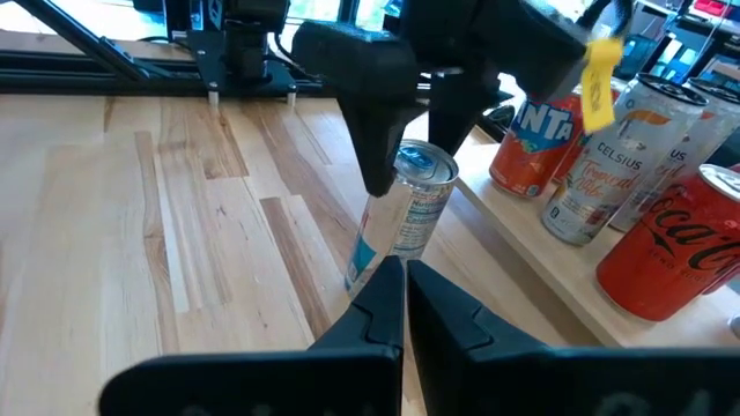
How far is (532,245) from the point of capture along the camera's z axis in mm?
360

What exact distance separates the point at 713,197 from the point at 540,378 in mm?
302

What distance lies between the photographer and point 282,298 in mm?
302

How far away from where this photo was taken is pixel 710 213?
0.826ft

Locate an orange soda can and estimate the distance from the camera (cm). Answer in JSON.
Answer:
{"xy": [534, 146], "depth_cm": 37.4}

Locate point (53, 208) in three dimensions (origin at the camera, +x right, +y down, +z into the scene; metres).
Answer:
(-0.272, 0.000, 0.313)

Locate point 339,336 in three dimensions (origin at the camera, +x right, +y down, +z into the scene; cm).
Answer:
(-0.6, 2.1, 6.2)

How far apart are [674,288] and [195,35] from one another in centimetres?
69.2

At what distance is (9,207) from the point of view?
304mm

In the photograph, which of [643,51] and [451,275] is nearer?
[451,275]

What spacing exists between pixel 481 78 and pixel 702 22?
11.630 ft

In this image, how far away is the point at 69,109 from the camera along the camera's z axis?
421mm

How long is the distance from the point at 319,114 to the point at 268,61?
0.13 meters

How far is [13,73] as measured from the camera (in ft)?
1.38

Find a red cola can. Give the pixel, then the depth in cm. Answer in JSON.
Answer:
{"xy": [678, 250], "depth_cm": 26.9}

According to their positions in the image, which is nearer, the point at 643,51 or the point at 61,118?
the point at 61,118

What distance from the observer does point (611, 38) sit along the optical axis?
187 mm

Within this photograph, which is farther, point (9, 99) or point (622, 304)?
point (9, 99)

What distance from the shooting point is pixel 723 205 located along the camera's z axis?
0.25 m
